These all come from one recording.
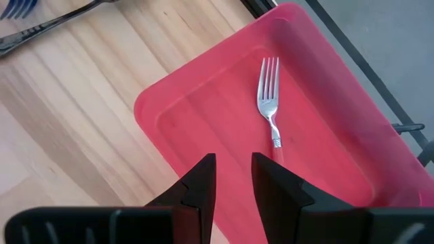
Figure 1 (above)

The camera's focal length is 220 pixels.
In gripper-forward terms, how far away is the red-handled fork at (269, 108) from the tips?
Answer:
about 14.6 cm
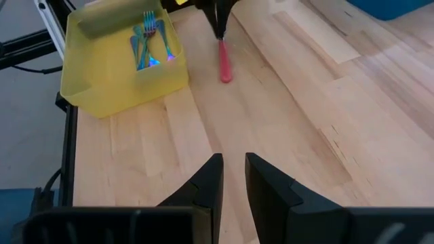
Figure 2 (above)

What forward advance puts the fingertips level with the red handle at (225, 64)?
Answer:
about 29.5 cm
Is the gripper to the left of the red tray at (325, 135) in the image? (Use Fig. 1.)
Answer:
yes
